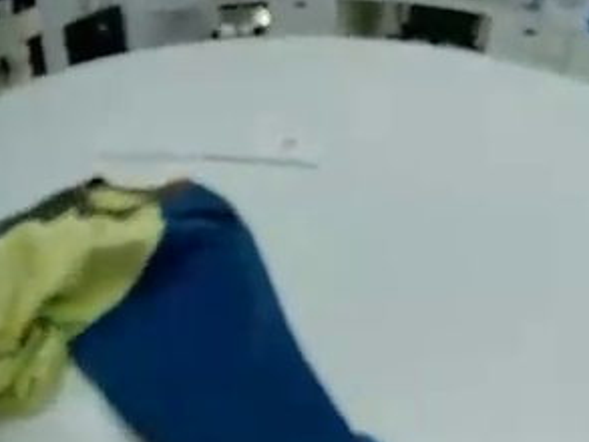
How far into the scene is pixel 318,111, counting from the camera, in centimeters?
Roughly 53.0 cm from the viewpoint.
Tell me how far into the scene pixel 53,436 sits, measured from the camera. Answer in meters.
Somewhere near 0.202 m.
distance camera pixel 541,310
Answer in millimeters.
I'd estimate 236 mm.
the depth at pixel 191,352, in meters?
Somewhere near 0.229 m.
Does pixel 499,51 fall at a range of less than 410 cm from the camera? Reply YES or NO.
YES
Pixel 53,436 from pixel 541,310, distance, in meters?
Best guess: 0.321 m.
